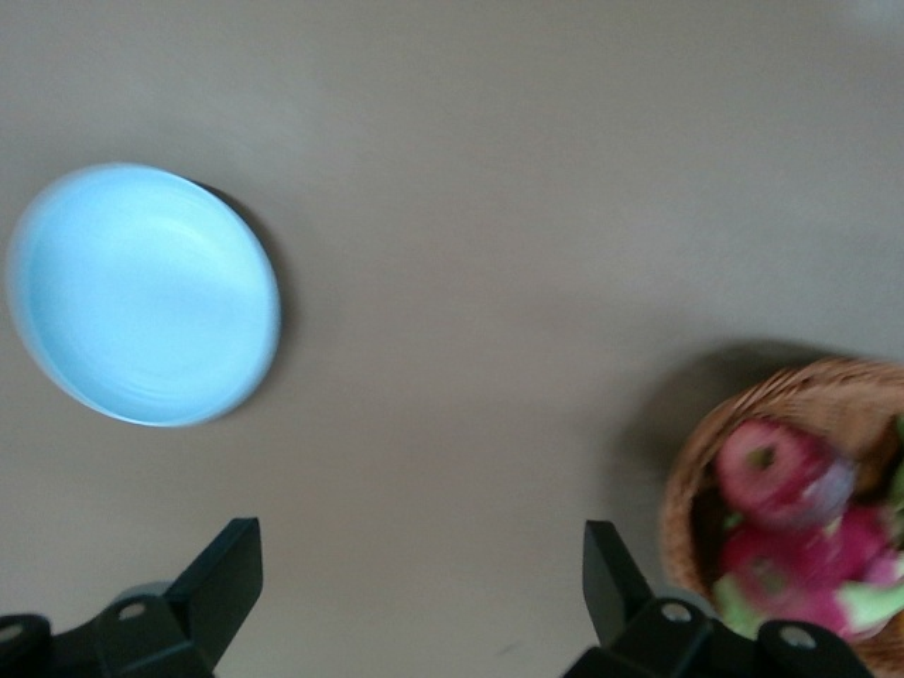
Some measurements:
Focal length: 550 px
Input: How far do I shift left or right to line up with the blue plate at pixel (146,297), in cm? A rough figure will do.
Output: Approximately 24 centimeters left.
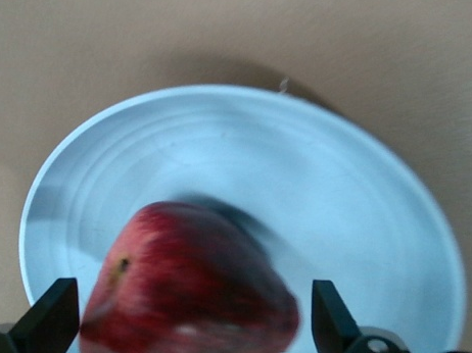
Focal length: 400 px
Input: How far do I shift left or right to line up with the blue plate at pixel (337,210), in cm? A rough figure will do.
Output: Approximately 6 centimeters right.
